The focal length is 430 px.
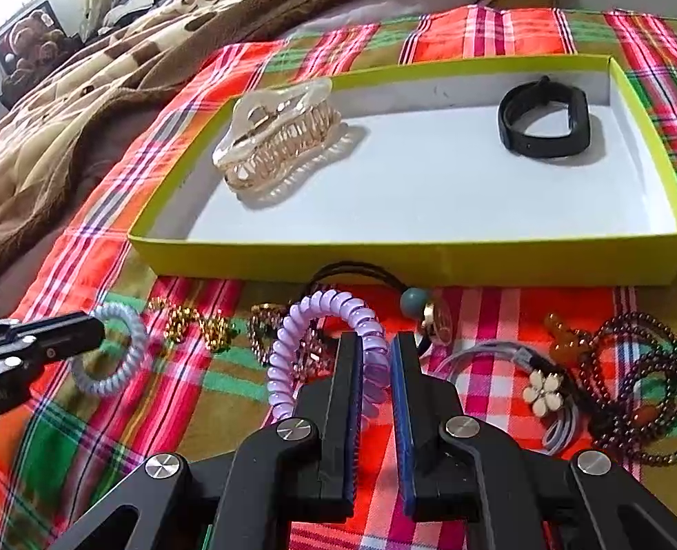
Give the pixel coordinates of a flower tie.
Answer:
(544, 385)

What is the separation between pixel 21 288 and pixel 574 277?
591mm

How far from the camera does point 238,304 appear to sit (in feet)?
0.713

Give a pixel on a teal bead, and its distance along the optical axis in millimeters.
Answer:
(411, 300), 164 millimeters

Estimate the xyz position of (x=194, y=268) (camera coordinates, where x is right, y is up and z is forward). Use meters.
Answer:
(-0.079, 0.003, 0.226)

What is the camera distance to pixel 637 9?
0.567 meters

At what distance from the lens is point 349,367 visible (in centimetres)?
10.1

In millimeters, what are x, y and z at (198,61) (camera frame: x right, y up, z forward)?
(-208, 302, 535)

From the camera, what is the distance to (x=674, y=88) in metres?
0.204

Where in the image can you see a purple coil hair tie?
(317, 311)

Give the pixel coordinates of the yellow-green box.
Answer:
[409,253]

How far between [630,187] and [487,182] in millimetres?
78

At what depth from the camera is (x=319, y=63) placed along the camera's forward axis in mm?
367

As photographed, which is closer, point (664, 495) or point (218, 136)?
point (664, 495)

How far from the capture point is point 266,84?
378 millimetres

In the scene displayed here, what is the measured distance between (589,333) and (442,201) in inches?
3.97

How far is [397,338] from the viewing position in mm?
115

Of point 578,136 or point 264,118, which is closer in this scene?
point 578,136

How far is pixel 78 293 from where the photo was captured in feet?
0.876

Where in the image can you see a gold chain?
(219, 334)

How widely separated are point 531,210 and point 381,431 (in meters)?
0.123

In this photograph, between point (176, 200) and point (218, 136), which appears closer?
point (176, 200)

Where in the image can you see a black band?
(547, 118)
